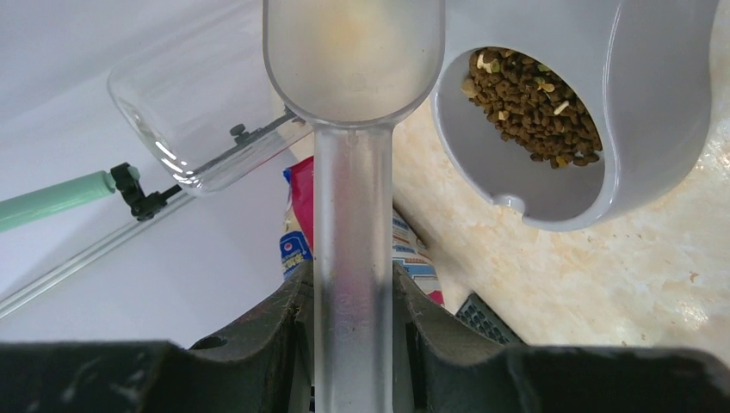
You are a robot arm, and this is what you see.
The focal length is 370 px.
* **depth of the surface at (261, 181):** 41.9 inches
* **camera-to-surface at (414, 329) distance:** 3.1 inches
* **the surface at (404, 237) vs the surface at (355, 218) nearer:** the surface at (355, 218)
